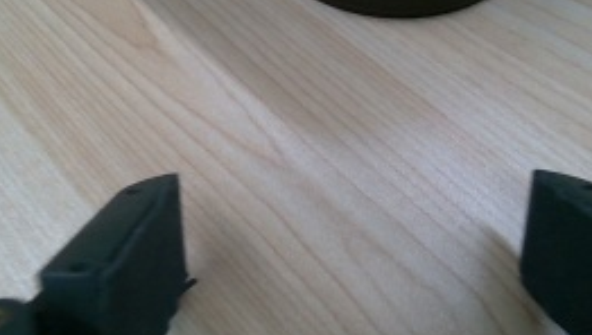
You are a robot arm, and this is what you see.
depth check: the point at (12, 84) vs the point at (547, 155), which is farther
The point at (12, 84)
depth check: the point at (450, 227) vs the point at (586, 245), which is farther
The point at (450, 227)
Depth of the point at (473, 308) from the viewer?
Approx. 0.100 metres
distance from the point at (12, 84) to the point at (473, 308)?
Approx. 0.129 metres
